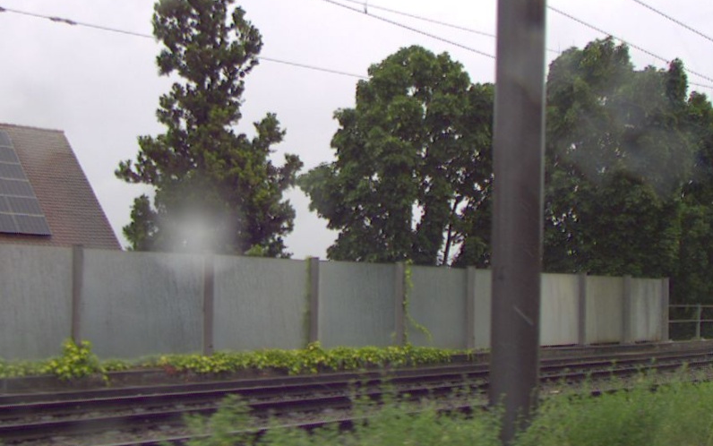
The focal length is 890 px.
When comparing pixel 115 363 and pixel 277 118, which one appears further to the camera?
pixel 277 118

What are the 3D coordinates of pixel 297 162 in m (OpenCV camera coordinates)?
(-1.84, -1.75, 27.11)

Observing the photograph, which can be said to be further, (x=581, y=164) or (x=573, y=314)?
(x=581, y=164)

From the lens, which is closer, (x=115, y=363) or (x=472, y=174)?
(x=115, y=363)

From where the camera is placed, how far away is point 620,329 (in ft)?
82.9

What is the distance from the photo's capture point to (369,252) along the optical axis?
20.9 metres

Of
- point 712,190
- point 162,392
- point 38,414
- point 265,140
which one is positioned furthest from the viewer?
point 712,190

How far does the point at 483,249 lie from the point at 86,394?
12.2 meters

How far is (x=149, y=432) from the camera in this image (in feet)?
29.1

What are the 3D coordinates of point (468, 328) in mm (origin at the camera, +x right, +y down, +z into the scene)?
(2416, 2255, 20151)

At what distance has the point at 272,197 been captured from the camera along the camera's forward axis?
25298 millimetres

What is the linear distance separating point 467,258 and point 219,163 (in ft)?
25.9

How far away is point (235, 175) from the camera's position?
26.0 m

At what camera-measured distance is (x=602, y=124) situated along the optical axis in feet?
91.1

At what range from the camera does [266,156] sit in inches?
1058

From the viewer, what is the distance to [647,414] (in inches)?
277

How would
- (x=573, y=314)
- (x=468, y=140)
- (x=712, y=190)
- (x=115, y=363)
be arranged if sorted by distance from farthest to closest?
(x=712, y=190) → (x=573, y=314) → (x=468, y=140) → (x=115, y=363)

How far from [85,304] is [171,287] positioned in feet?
5.40

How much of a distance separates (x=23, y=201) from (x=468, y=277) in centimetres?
1567

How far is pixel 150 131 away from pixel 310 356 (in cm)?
1184

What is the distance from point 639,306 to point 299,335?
13674 mm

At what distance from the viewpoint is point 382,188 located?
2035 cm

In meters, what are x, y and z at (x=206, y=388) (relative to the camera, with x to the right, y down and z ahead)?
(-2.28, 2.40, 13.18)
